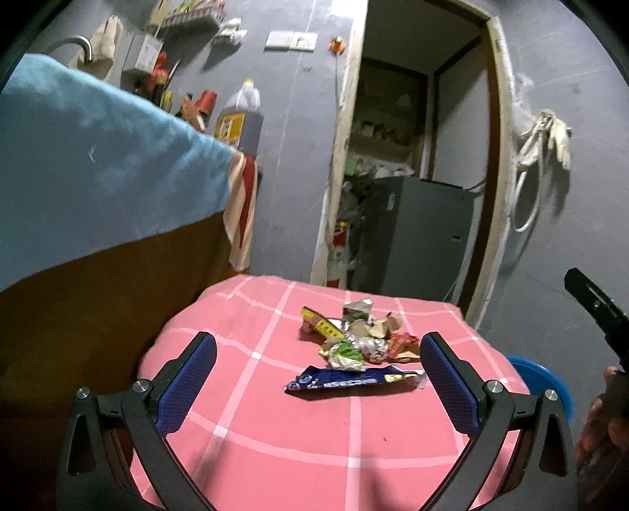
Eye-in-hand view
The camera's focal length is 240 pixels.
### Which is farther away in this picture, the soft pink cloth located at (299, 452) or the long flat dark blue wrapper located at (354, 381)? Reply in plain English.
The long flat dark blue wrapper is further away.

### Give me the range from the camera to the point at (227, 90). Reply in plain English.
The camera is 61.2 cm from the point at (227, 90).

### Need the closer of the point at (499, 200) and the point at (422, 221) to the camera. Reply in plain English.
The point at (499, 200) is in front.

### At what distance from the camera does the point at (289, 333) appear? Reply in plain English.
29.9 cm, roughly.

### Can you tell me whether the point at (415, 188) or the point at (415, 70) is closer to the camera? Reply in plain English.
That would be the point at (415, 188).

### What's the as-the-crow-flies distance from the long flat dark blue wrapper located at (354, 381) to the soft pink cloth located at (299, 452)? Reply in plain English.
approx 8.4 cm

